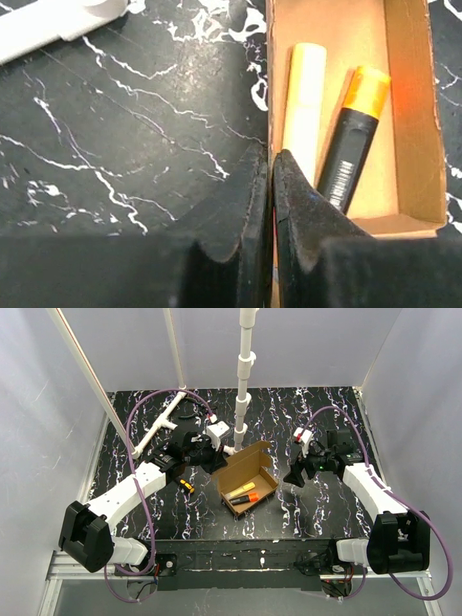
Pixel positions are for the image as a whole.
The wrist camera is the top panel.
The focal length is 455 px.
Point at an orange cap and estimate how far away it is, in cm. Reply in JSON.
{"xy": [368, 93], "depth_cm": 31.0}
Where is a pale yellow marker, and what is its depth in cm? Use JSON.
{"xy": [304, 108], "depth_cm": 30.1}
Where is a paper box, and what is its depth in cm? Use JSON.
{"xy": [344, 33], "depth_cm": 33.3}
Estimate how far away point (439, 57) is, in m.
0.348
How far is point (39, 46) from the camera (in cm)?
28.3
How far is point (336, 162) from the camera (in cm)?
30.5
